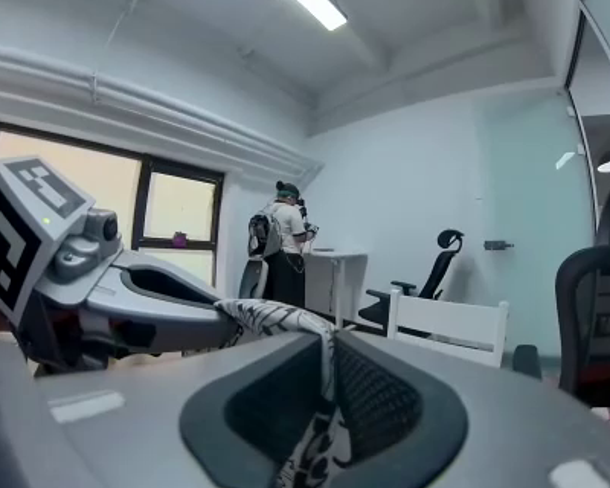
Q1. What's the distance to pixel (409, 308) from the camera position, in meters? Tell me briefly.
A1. Depth: 0.68 m.

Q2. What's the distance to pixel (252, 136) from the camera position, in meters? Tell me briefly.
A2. Depth: 2.14 m.

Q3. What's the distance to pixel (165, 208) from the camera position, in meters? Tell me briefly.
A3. Depth: 2.34 m.

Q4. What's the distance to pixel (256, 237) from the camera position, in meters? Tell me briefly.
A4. Depth: 2.00 m.

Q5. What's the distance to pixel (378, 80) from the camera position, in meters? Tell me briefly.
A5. Depth: 2.32 m.

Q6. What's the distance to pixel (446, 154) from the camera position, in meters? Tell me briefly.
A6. Depth: 1.78 m.

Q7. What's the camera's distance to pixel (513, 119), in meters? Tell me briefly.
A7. About 1.30 m.

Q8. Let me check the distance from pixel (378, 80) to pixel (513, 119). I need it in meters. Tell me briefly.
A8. Looks like 1.68 m.

